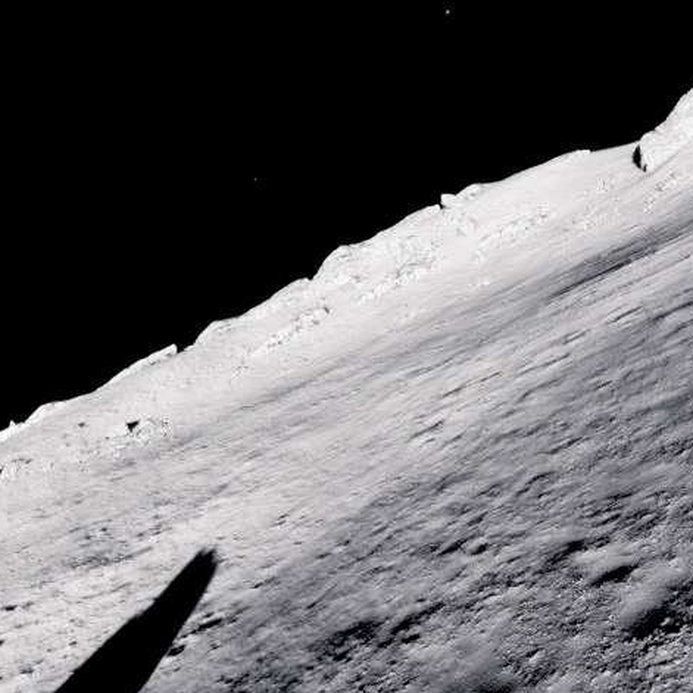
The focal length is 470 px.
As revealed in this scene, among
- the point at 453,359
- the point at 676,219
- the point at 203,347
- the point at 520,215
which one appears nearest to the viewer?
the point at 453,359

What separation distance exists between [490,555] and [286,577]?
8.72 m

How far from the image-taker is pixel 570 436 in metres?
10.5

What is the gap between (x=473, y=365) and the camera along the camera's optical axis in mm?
23226

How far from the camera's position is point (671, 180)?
45.1m

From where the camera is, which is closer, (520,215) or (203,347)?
(520,215)

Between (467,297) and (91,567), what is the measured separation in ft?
131

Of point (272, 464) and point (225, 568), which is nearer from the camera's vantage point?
point (225, 568)

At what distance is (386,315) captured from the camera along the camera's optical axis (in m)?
59.1

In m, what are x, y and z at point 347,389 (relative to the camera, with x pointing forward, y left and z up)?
(35.38, -0.23, -3.26)

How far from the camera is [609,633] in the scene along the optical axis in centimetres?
499

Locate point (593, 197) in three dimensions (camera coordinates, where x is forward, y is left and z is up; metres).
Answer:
(55.72, -30.18, 18.05)

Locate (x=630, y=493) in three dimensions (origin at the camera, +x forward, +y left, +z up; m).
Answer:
(7.12, -4.65, -2.40)

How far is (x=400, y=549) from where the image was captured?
442 inches

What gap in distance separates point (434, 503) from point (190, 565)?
46.1 ft

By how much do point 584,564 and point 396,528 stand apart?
682 centimetres

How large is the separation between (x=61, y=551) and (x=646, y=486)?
3433cm

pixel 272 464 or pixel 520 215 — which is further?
pixel 520 215

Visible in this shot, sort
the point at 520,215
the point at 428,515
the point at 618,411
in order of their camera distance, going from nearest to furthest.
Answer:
1. the point at 618,411
2. the point at 428,515
3. the point at 520,215

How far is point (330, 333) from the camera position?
6251 cm

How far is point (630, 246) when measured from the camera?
106ft

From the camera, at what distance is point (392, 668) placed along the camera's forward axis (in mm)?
7270

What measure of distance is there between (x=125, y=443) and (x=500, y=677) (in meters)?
53.8
